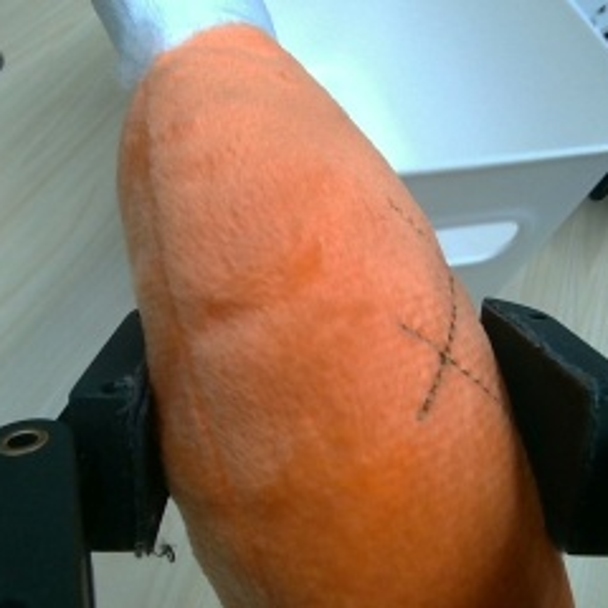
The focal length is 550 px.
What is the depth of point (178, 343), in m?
0.073
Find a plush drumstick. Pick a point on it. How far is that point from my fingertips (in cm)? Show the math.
Where the fingertips would meet: pixel (333, 340), depth ≈ 11.4 cm
Plush drumstick: pixel (307, 330), depth ≈ 6.9 cm
Forward = object depth - fingertip depth = 6.9 - 11.4 = -4.5 cm
Right of the fingertips ≈ -0.7 cm
Down from the fingertips ≈ -0.4 cm
Distance = sqrt(forward^2 + right^2 + down^2) = sqrt((-4.5)^2 + (-0.7)^2 + (-0.4)^2) = 4.6 cm
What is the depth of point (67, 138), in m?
0.359
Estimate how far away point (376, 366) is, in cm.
6.9
